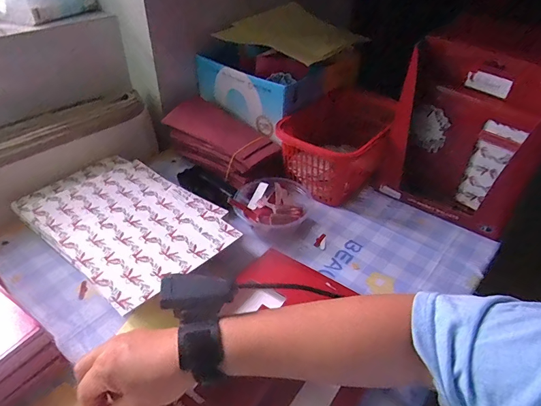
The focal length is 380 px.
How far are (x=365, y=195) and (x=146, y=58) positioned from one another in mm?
454

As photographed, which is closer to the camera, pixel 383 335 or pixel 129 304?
pixel 383 335

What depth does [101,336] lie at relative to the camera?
17.14 inches

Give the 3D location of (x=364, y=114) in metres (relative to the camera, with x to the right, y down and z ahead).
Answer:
(0.178, -0.166, 0.714)

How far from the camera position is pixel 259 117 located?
0.668m

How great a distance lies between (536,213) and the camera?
536mm

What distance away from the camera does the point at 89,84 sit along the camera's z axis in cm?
82.9

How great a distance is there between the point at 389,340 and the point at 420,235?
0.970ft

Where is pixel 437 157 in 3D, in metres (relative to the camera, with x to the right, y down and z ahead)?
(0.259, -0.072, 0.590)

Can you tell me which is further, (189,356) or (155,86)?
(155,86)

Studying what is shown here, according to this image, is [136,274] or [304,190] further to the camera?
[304,190]

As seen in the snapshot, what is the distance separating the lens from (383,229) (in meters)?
0.582

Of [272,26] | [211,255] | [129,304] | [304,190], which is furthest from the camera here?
[272,26]

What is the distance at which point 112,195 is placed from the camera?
22.11 inches

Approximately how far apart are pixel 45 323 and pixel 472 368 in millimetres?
446

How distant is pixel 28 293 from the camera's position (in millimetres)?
476

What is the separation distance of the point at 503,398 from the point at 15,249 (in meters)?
0.592

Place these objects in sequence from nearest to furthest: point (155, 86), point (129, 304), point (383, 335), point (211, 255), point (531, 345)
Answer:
1. point (531, 345)
2. point (383, 335)
3. point (129, 304)
4. point (211, 255)
5. point (155, 86)

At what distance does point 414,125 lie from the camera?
1.920ft

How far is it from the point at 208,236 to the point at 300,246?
5.25 inches

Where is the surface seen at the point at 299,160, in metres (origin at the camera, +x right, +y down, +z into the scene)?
(0.046, -0.068, 0.601)

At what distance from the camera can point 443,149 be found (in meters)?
0.579

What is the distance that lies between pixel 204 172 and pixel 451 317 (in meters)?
0.466
